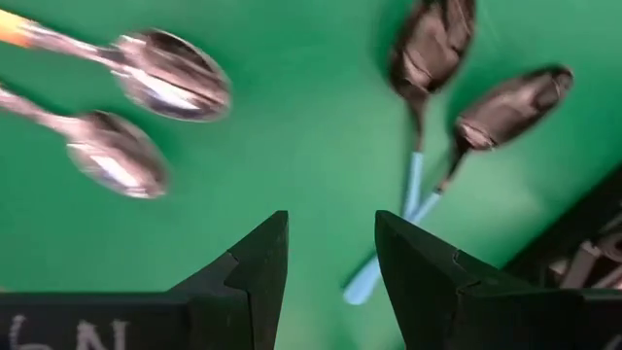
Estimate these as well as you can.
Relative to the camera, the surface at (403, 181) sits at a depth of 8.1 in.
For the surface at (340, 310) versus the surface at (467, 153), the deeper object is the surface at (340, 310).
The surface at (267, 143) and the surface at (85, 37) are 4.2 in apart.
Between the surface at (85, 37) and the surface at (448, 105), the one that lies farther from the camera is the surface at (448, 105).
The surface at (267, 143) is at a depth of 7.4 in.
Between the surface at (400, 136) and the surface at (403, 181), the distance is 1.2 in.
